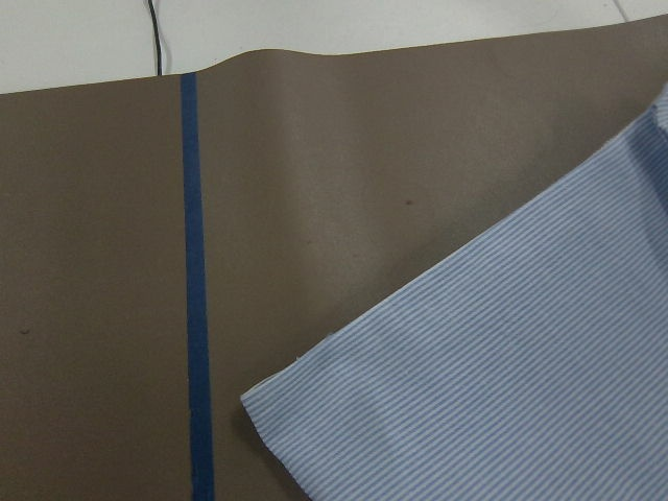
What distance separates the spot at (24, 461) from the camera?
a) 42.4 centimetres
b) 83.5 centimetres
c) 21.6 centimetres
c

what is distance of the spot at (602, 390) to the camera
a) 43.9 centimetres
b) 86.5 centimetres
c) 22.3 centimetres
c

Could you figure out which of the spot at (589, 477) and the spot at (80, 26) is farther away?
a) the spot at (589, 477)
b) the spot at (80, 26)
b

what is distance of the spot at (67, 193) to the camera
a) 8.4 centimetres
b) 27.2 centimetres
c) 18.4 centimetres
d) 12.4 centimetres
b

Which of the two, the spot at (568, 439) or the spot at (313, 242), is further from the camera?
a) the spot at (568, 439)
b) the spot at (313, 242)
b

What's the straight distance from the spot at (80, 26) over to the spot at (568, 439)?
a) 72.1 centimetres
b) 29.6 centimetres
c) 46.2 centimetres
c

